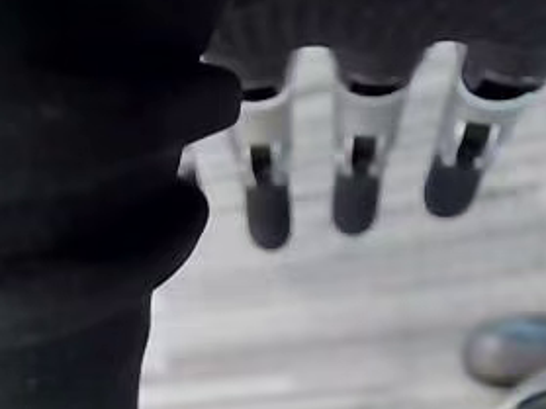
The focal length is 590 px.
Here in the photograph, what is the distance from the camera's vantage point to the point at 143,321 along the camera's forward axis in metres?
0.075

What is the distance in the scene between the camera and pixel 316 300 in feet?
1.705

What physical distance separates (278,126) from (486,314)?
14.55 inches

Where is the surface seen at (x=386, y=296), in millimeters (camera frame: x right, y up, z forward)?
(99, -80, 503)

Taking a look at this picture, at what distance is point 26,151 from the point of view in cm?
5.5

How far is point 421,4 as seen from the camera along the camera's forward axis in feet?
0.334

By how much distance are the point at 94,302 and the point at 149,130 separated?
0.76 inches

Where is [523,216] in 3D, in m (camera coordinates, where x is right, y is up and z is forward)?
(0.209, -0.010, 0.486)

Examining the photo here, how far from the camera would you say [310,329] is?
1.688 feet

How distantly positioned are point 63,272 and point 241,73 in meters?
0.072

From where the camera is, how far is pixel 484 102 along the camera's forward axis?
5.77 inches

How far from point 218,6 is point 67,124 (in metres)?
0.023

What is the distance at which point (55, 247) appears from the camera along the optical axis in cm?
6.3

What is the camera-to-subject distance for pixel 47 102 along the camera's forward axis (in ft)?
0.179

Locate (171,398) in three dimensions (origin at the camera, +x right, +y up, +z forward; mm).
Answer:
(-95, -180, 536)

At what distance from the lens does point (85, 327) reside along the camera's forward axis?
2.59 inches

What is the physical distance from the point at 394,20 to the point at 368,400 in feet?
1.410
